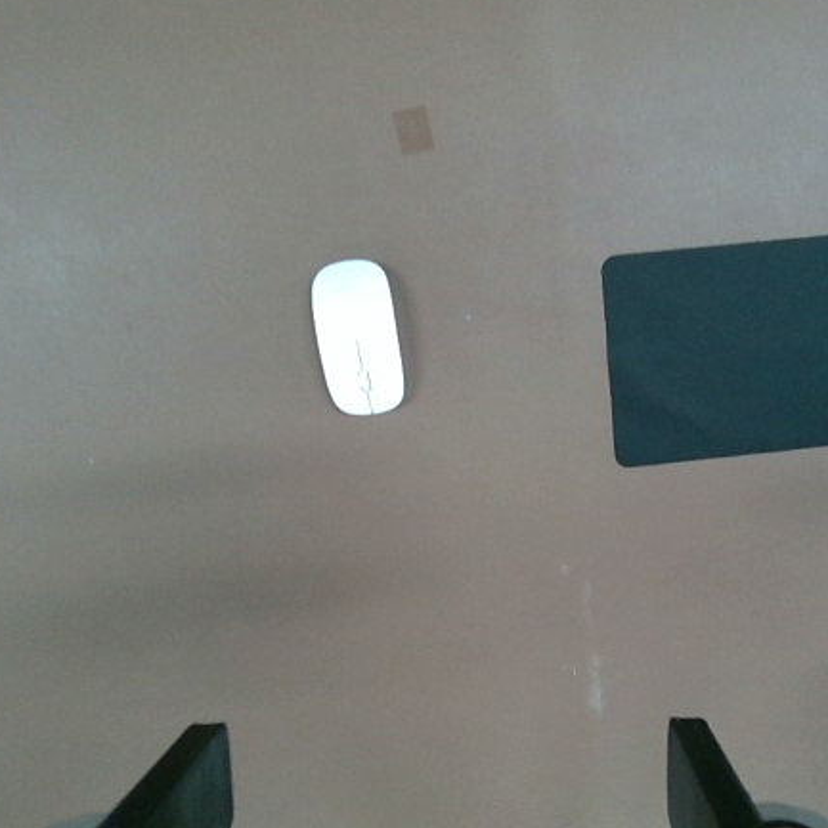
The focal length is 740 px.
The white mouse at <356, 339> — how long is it? [mm] Number only.

114

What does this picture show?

A brownish-grey surface seen from above with a white computer mouse, a dark flat mat at the right edge, and two dark gripper fingers at the bottom.

Would you say the white mouse at <356, 339> is wider than 100 mm?

No.

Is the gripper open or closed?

The gripper is open.

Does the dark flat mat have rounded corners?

Yes, it does.

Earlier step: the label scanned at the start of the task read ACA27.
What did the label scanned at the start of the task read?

The label read ACA27.

